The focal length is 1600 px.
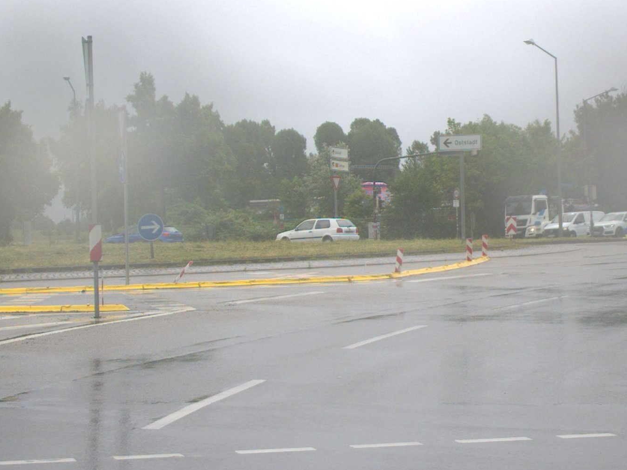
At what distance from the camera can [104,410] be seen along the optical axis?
2142 centimetres

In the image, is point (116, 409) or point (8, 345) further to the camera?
point (116, 409)

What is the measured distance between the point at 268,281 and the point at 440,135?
59.3 ft

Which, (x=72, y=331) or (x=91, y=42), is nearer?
(x=72, y=331)

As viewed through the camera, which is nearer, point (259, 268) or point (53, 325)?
point (53, 325)

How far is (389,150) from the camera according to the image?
45.9 m

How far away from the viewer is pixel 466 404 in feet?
151

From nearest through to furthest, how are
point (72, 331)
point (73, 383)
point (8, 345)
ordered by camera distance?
point (8, 345) → point (72, 331) → point (73, 383)

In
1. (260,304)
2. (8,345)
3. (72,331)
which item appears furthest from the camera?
(260,304)

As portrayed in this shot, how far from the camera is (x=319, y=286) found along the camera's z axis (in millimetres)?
28174

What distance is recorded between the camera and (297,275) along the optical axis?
3131 centimetres

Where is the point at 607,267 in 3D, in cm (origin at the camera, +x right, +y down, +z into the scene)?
(646, 70, 3508)

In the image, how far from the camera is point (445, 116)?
45.9 metres

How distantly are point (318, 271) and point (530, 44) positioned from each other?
15.4 metres

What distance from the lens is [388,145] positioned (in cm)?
4632

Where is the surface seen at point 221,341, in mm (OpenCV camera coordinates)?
(-1233, 1419, 21497)

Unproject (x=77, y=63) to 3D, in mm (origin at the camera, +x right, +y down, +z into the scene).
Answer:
(-3096, -2235, 21237)

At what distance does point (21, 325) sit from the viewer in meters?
21.2

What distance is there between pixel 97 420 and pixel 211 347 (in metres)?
1.78

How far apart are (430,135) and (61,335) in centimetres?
2844

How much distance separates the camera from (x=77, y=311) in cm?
2233

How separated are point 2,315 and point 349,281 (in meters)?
9.12

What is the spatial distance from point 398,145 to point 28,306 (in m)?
24.5
